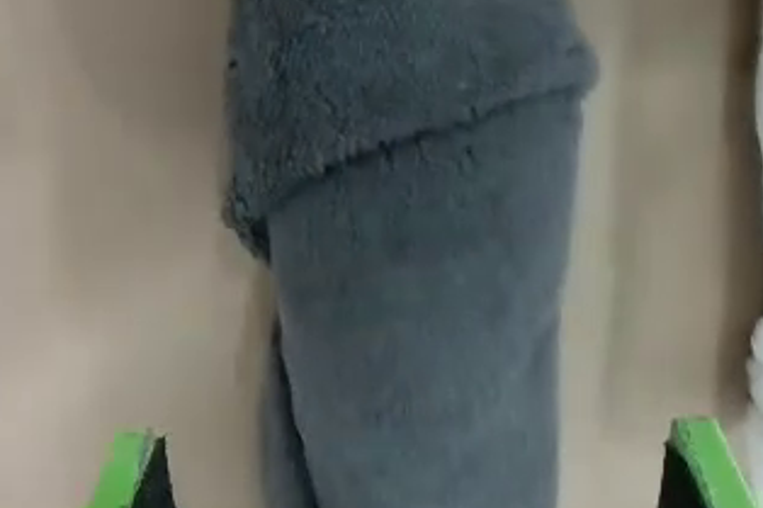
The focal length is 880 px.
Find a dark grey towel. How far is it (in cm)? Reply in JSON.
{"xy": [407, 261], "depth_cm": 17.5}
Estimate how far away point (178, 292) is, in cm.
23.0
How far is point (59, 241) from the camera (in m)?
0.215
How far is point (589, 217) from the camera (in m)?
0.271
